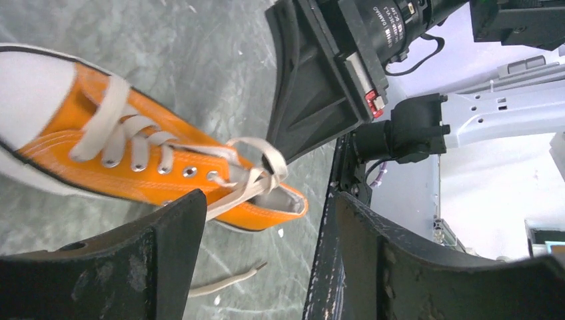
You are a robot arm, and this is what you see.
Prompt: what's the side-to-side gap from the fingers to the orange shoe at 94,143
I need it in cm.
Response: left 10.4 centimeters

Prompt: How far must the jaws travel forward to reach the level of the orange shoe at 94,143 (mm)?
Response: 32 millimeters

